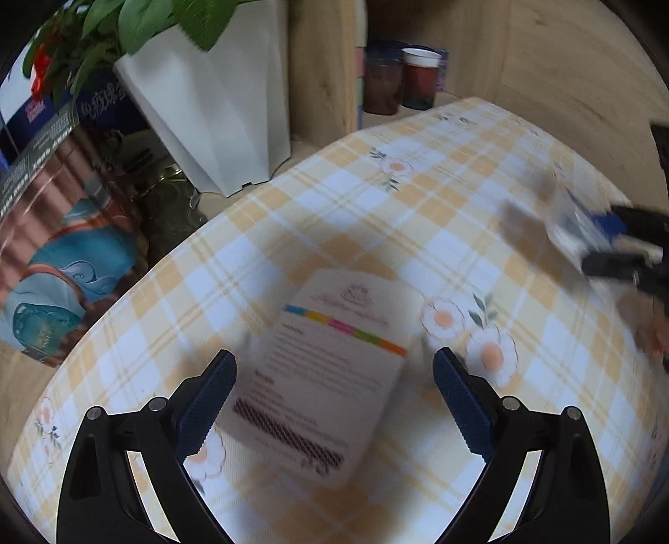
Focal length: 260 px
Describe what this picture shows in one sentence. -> Black gripper fingers hover over a white printed item with a rainbow-coloured stripe on a yellow checked floral cloth, with a potted plant and a copper-and-blue container at the left and another gripper at the right.
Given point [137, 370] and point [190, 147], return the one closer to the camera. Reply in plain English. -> Pretty sure it's point [137, 370].
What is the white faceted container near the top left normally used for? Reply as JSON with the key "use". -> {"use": "holding a plant"}
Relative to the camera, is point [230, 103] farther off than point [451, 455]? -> yes
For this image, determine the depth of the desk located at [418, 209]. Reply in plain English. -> About 0.184 meters.
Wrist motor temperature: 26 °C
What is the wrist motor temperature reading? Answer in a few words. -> 26 °C
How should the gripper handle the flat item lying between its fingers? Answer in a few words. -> Pinch gently by the edges.
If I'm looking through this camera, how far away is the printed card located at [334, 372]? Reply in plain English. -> 0.112 meters, roughly.
